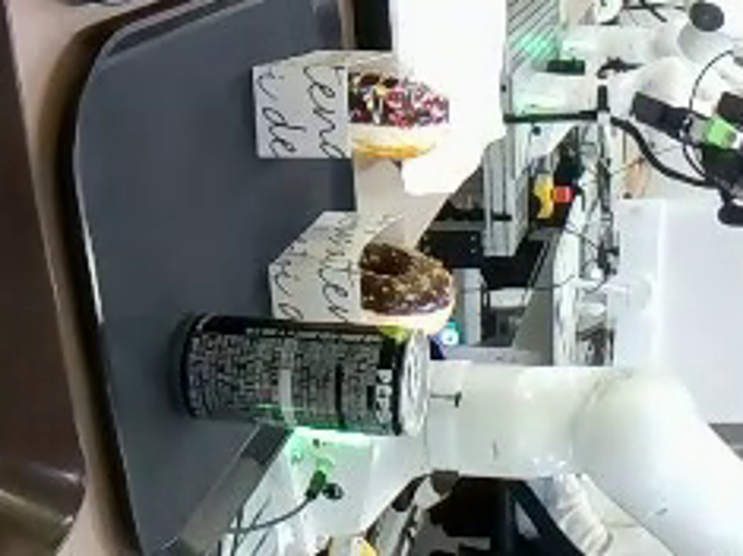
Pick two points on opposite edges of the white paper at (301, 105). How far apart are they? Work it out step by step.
Actual size ≈ 5.7 cm
Opposite edges: (301, 58), (301, 156)
Size in the image = 156 - 58 = 98 px
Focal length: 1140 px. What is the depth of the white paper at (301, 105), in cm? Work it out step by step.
Depth = focal length × actual size / size in the image = 1140 × 5.7 / 98 = 66.3 cm
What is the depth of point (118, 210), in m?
0.474
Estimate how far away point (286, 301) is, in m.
0.670
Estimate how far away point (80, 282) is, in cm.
44.7
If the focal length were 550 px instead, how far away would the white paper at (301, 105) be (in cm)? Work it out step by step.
Depth = focal length × actual size / size in the image = 550 × 5.7 / 98 = 32.0 cm
